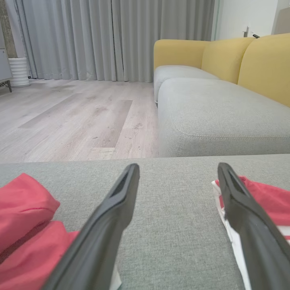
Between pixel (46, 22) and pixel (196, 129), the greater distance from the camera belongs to pixel (46, 22).
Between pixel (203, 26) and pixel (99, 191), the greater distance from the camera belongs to pixel (203, 26).
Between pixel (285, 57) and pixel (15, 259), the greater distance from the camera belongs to pixel (285, 57).
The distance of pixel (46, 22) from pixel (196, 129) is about 354.8 centimeters.
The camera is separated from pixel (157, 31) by 315.2 centimeters.
